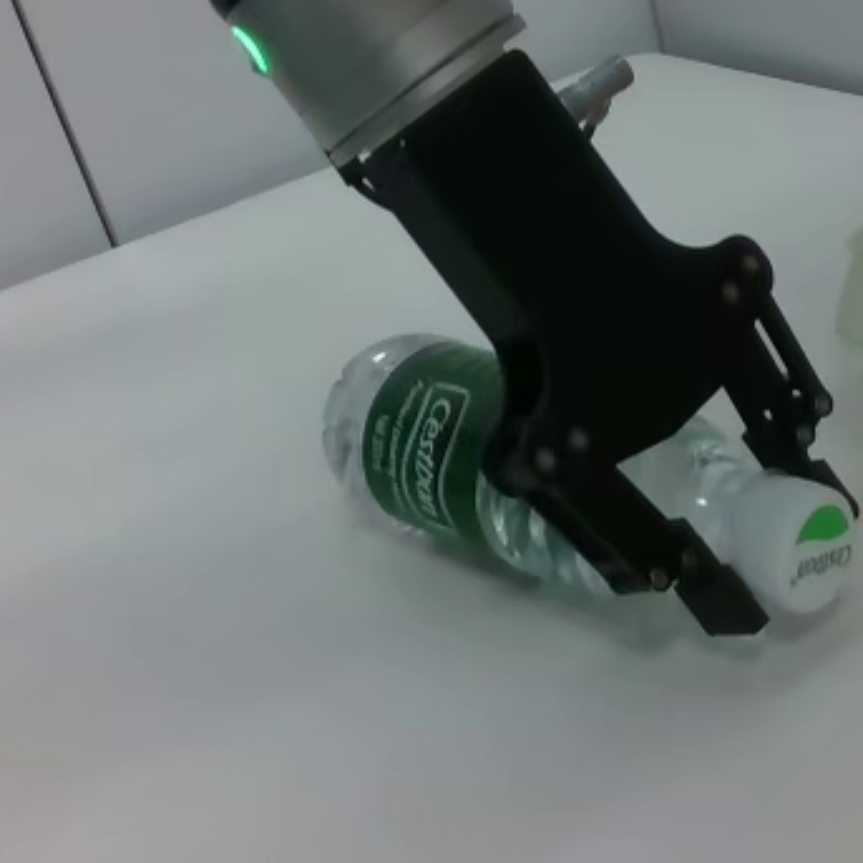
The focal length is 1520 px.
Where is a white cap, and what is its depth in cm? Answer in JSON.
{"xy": [791, 529], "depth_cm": 36.9}
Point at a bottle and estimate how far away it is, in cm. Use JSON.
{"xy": [411, 411], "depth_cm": 43.8}
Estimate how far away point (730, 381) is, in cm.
36.9
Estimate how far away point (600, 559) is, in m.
0.349
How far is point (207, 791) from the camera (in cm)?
39.7
